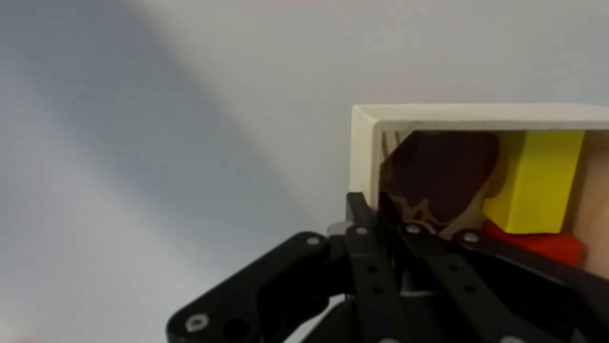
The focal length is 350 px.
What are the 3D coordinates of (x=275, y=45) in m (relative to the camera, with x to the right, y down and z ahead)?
(-0.023, -0.093, 0.252)

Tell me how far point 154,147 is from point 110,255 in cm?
11.1

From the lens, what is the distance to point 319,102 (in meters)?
0.268

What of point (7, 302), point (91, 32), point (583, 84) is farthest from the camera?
point (7, 302)

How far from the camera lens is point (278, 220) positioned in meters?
0.303

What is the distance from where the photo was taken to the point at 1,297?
0.318 meters

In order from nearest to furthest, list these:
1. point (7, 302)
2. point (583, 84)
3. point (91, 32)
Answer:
point (91, 32) → point (583, 84) → point (7, 302)

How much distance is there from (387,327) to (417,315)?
19 millimetres

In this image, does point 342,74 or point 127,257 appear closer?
point 342,74

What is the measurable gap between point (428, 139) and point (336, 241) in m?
0.094

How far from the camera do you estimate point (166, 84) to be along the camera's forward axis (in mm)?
258

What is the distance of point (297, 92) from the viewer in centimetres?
26.5

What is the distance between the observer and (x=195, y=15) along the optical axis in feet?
0.797

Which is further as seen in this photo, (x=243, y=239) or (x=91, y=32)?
(x=243, y=239)

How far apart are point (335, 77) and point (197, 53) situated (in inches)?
4.01

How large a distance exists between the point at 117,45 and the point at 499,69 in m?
0.281

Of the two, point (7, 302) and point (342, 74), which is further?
point (7, 302)

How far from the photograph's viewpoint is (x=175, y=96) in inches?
10.30

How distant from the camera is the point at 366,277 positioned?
0.094 meters

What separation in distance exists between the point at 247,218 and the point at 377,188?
0.559ft

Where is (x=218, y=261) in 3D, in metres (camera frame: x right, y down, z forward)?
(-0.080, 0.079, 0.315)

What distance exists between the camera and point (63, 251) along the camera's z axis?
0.998ft

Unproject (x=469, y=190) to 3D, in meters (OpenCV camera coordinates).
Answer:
(0.093, 0.010, 0.200)
